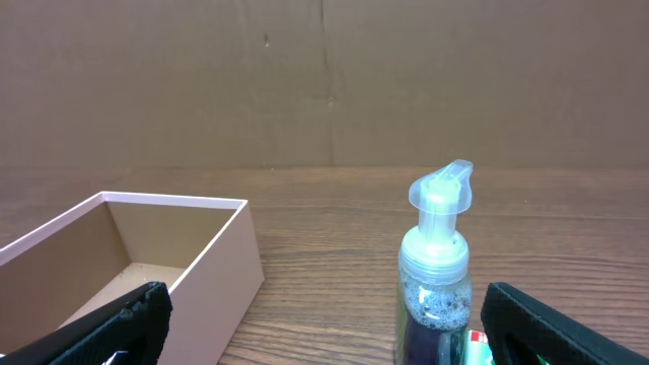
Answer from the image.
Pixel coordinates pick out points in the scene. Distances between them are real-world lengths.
the spot at (283, 205) to the spot at (59, 187) straight line: 48.7 centimetres
farther from viewpoint the spot at (126, 314) vs the spot at (283, 205): The spot at (283, 205)
distance camera to the spot at (285, 162): 65.1 centimetres
the spot at (578, 135)–the spot at (126, 314) distance: 66.9 centimetres
farther item, the spot at (59, 187) vs the spot at (578, 135): The spot at (59, 187)
3D distance between the spot at (400, 82) and the spot at (285, 162): 26.1 centimetres
